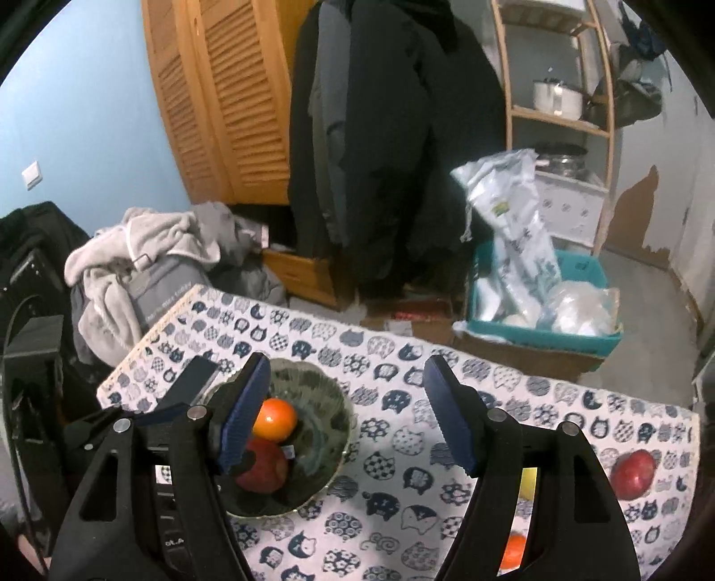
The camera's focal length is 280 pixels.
[request] Say the depth of pixel 402,93. No need to be exact.
[reply] 42cm
[request] Along the viewing direction, how far away is pixel 323,389? No need to be exact.
[reply] 40cm
[request] Would you say pixel 180,419 lies more than 10cm from where the camera is?
[reply] no
[request] Can you tell how far pixel 139,175 is from the camera? No need to be exact.
[reply] 86cm
[request] which one is more distant pixel 202,322 or pixel 278,518
[reply] pixel 202,322
[request] depth of pixel 241,173
No need to be exact.
[reply] 84cm
[request] Length of the straight line joining pixel 323,389 and pixel 202,322? No need to be exact.
[reply] 34cm
